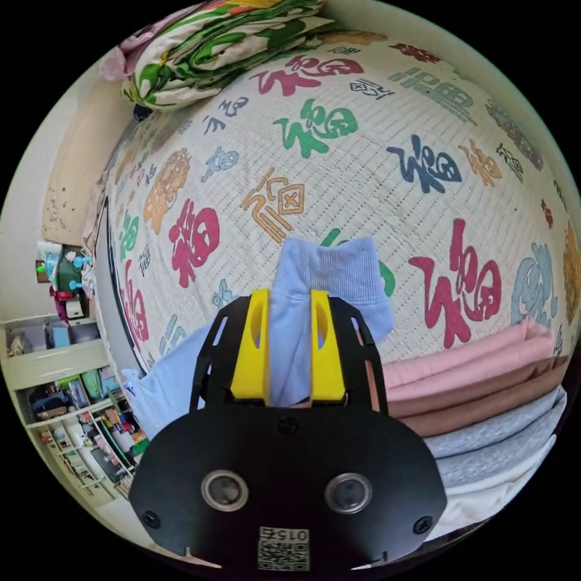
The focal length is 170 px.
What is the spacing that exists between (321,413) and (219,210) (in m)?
0.293

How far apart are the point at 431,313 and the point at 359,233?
0.408 feet

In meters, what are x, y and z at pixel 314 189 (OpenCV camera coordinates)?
(0.029, -0.134, 0.188)

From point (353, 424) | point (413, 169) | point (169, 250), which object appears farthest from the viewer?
point (169, 250)

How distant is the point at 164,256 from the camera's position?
0.303m

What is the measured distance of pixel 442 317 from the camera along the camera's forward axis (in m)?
0.146

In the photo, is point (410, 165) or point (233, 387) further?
point (410, 165)

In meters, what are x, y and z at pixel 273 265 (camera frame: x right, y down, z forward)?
(-0.023, -0.040, 0.215)

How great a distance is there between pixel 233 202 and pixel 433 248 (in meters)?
0.281

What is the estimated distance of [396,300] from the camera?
0.166 metres

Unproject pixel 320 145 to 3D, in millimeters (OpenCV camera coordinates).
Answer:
(40, -209, 178)

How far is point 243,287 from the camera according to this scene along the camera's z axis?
0.766 ft

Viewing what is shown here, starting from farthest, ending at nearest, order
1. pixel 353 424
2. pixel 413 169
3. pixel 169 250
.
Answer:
1. pixel 169 250
2. pixel 413 169
3. pixel 353 424

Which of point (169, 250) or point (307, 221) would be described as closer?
point (307, 221)

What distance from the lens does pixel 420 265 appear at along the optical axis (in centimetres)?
15.3

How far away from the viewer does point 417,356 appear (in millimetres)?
160

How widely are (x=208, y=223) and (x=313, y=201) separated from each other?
0.179m

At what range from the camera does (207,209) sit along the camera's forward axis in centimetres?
25.1

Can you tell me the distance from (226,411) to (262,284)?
184 mm

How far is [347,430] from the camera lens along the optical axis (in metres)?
0.042

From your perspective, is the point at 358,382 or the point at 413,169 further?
the point at 413,169

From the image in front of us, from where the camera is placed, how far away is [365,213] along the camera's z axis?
0.559 feet

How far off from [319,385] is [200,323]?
27.0 cm
